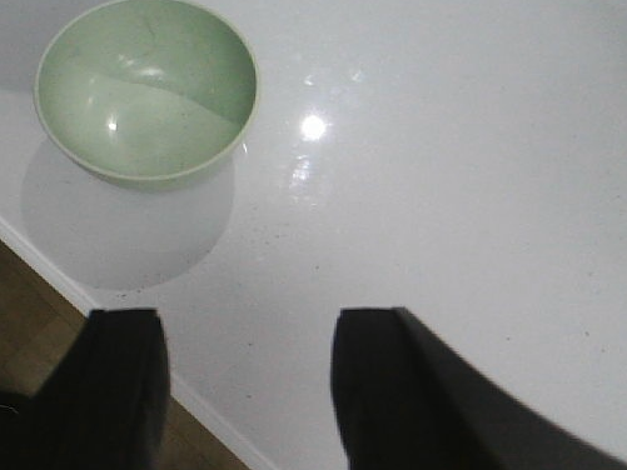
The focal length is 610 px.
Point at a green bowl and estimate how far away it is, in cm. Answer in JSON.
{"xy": [145, 88], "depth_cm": 43.9}
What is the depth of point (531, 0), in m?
0.50
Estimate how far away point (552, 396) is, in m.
0.36
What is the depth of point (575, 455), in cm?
7.2
